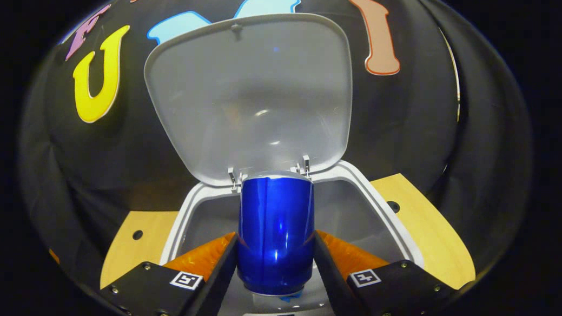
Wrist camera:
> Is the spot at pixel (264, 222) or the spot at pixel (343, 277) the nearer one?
spot at pixel (343, 277)
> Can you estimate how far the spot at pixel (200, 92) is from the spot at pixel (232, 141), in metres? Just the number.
0.061
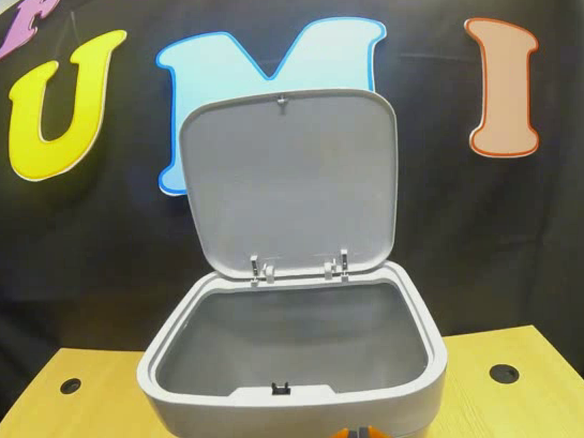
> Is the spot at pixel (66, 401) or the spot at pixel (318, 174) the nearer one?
spot at pixel (318, 174)
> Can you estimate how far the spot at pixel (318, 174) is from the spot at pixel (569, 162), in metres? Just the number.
0.438
